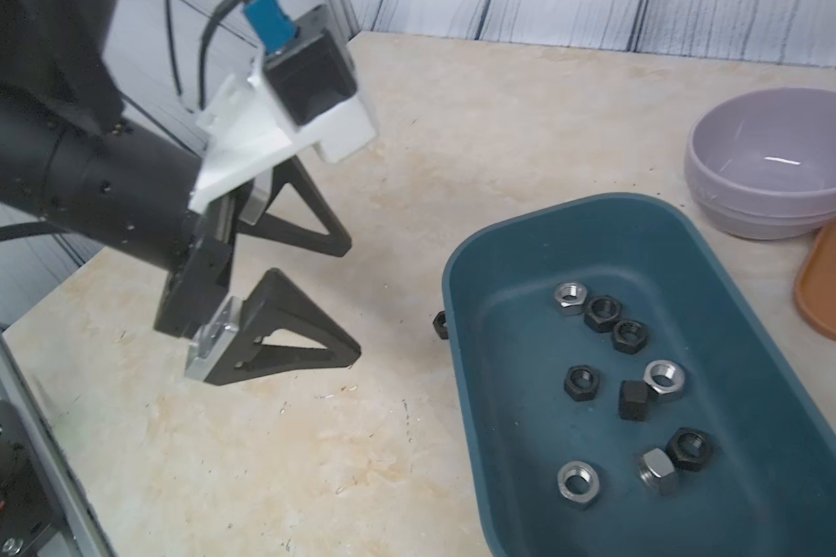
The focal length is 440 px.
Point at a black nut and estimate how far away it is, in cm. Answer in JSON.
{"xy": [690, 447], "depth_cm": 26.3}
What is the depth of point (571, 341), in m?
0.324
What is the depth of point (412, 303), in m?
0.390
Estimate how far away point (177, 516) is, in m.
0.345
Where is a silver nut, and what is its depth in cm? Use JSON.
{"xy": [659, 475], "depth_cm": 24.6}
